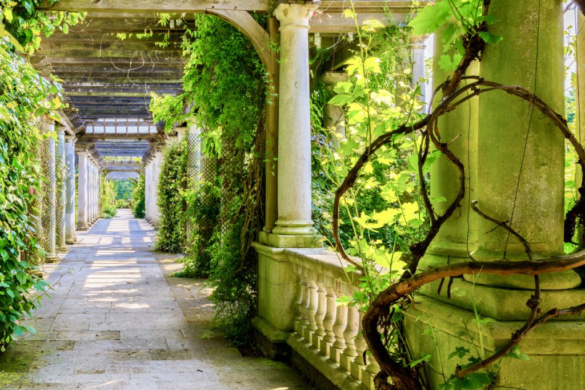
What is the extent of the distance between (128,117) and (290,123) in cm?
1276

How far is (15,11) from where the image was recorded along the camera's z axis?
510cm

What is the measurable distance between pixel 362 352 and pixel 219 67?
342cm

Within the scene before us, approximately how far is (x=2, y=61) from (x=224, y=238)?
2771 millimetres

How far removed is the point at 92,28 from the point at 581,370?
7.08 metres

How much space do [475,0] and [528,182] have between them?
2.03 ft

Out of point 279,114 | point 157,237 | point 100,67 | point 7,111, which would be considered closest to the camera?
point 7,111

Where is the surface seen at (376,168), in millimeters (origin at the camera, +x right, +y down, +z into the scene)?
(933, -297, 6445)

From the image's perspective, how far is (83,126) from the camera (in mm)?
17391

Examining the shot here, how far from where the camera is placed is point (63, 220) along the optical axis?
1376 centimetres

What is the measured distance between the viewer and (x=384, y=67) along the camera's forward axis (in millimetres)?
6422

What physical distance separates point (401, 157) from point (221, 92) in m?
2.63

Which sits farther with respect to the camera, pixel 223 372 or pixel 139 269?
pixel 139 269

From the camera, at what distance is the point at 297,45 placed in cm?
533

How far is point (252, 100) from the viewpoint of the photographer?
579 cm

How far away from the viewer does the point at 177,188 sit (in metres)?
12.9

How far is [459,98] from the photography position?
224 centimetres

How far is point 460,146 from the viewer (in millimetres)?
2227

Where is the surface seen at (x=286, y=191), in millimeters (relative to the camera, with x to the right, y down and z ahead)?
(-55, -31, 5324)

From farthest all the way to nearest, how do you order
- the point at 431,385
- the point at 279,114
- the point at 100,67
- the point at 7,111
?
1. the point at 100,67
2. the point at 279,114
3. the point at 7,111
4. the point at 431,385

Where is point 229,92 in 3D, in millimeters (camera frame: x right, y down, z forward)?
(-619, -1018, 5762)

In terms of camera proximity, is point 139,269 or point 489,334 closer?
point 489,334

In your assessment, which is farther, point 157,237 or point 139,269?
point 157,237
